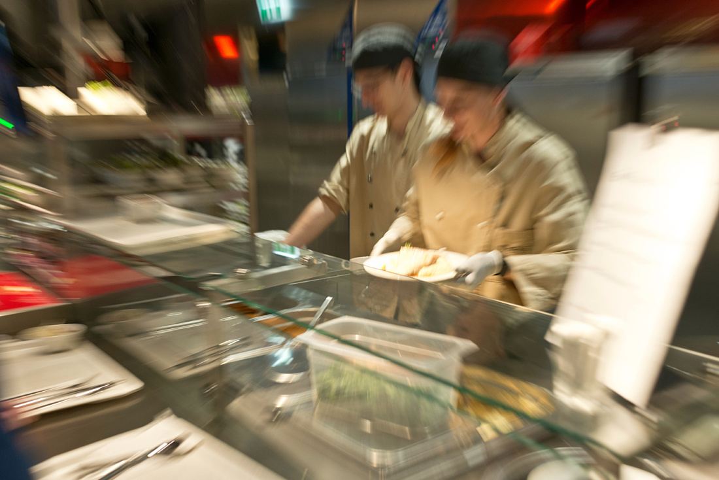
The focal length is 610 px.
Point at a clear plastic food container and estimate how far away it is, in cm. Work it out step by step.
Position in the image: (390, 346)
Endpoints: (308, 352), (461, 365)
Apparent size = √((461 − 308)² + (365 − 352)²) = 154 px
Real size ≈ 23.5 cm
Distance = focal length × real size ÷ apparent size = 610 × 23.5 ÷ 154 = 93.1 cm
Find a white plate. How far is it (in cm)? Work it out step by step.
Position in the image: (386, 257)
Endpoints: (351, 260), (467, 257)
Apparent size = √((467 − 351)² + (260 − 257)²) = 116 px
Real size ≈ 33.3 cm
Distance = focal length × real size ÷ apparent size = 610 × 33.3 ÷ 116 = 175.1 cm
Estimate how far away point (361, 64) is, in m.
2.336
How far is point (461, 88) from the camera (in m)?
2.053
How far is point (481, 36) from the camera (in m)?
2.022
